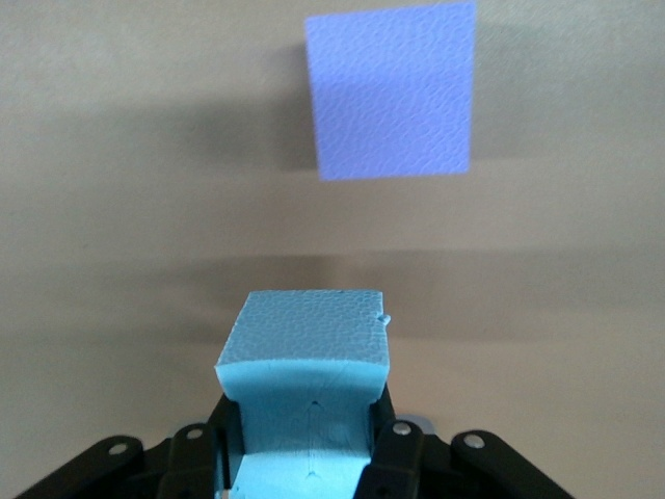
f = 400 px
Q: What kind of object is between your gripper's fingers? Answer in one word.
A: Block
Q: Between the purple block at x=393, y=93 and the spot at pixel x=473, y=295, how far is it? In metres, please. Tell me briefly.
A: ~0.148 metres
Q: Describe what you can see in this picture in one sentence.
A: A light blue foam block is between the black fingers of a gripper, and a textured periwinkle block sits further ahead on a plain beige surface.
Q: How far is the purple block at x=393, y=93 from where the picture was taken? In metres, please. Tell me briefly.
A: 0.152 metres.
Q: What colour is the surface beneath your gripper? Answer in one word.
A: Beige
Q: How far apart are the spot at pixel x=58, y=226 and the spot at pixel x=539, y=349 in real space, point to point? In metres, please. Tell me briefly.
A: Close to 0.327 metres.
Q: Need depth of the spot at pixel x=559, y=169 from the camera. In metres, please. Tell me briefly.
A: That's 0.216 metres.
